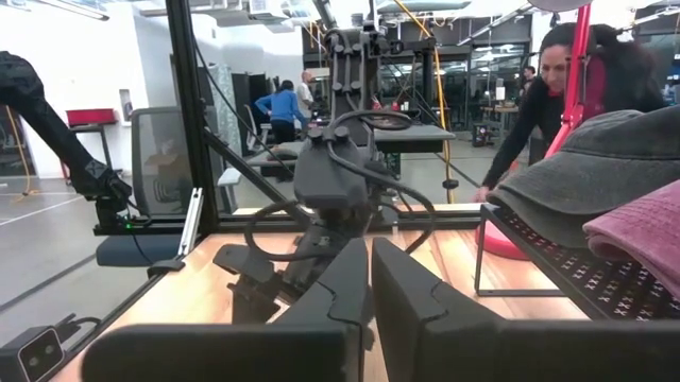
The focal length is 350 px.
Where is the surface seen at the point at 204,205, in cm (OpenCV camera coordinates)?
(-29.3, 2.8, 75.5)

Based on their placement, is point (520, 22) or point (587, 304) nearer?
point (587, 304)

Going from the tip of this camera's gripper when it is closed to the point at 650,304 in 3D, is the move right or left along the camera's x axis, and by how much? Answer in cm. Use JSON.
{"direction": "right", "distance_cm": 20.4}

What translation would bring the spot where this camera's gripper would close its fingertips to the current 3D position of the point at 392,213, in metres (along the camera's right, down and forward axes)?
(0.117, 0.031, 0.695)

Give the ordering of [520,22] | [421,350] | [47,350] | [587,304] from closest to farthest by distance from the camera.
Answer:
[421,350], [587,304], [47,350], [520,22]

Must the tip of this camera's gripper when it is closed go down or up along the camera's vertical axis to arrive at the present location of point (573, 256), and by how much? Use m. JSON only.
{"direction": "down", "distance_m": 0.038}

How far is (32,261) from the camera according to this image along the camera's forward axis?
261.4 cm

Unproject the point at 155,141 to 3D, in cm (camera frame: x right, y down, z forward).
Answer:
(-89.1, -25.1, 167.5)

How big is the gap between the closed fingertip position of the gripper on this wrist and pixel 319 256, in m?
0.215

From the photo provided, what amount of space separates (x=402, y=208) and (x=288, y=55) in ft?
14.570

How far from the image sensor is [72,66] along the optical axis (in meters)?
4.157

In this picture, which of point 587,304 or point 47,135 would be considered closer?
point 587,304

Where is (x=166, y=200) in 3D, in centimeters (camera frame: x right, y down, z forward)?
(-83.7, 3.5, 167.3)

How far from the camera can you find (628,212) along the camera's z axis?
22.8 cm

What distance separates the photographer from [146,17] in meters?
4.501

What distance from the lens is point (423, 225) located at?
75.1cm

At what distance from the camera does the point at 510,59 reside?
4676 millimetres

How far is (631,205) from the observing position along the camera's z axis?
0.776 feet

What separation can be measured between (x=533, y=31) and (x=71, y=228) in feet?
19.368

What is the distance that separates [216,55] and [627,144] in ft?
16.845

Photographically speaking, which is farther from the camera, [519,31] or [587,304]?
[519,31]

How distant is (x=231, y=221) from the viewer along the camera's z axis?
0.807m

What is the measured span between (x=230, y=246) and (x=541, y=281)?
0.470 meters

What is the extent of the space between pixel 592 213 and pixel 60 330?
57.9cm

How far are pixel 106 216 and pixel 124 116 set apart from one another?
447.5cm

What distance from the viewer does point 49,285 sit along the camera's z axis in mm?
2263

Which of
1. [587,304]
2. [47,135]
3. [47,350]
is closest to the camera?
[587,304]
